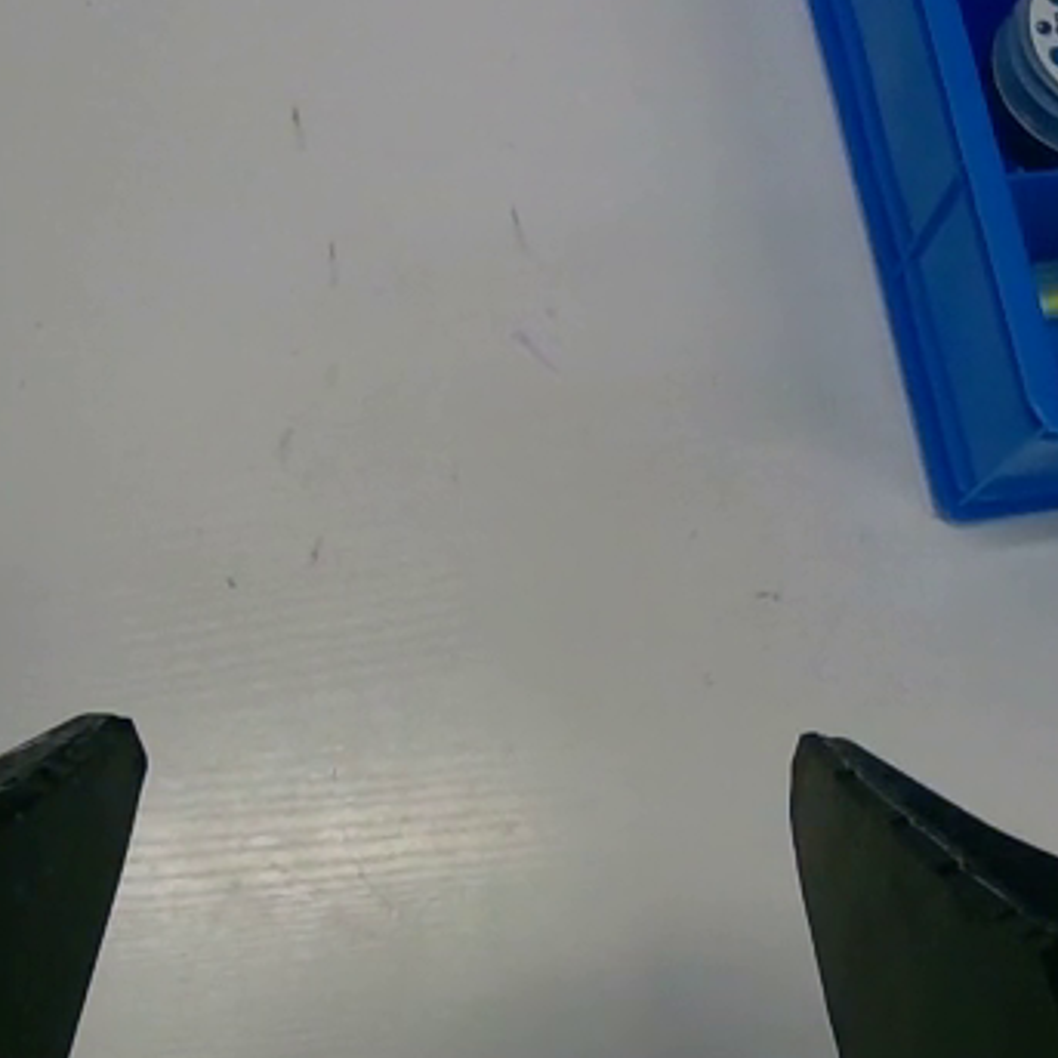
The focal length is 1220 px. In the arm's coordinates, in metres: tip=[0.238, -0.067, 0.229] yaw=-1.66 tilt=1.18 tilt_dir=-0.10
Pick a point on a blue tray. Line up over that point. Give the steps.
Blue tray: pixel (1037, 411)
Spot straight below the gripper: (464, 886)
Gap right in the image ≈ 0.146 m
Gap up in the image ≈ 0.112 m
Image right, in the arm's axes = (cos(yaw), sin(yaw)) = (cos(-1.66), sin(-1.66)) = (-0.089, -0.996)
Image up, in the arm's axes = (-sin(yaw), cos(yaw)) = (0.996, -0.089)
Move = gap right * image right + gap up * image up = 0.146 * (-0.089, -0.996) + 0.112 * (0.996, -0.089) = (0.099, -0.155) m
Target = tip + move = (0.238, -0.067) + (0.099, -0.155) = (0.337, -0.222) m
Length of the move = sqrt(0.099^2 + (-0.155)^2) = 0.184 m
Lined up already (within 0.02 m)? 0.184 >= 0.02, so no
